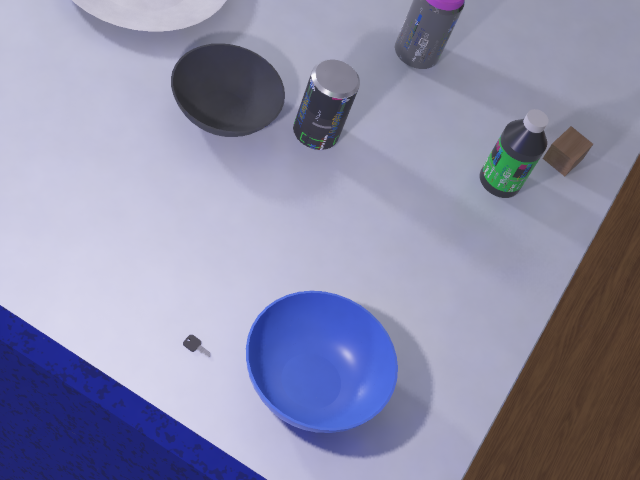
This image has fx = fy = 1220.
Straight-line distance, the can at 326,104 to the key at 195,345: 0.4 m.
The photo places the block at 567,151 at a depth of 1.7 m.
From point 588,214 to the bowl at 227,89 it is 0.5 m.
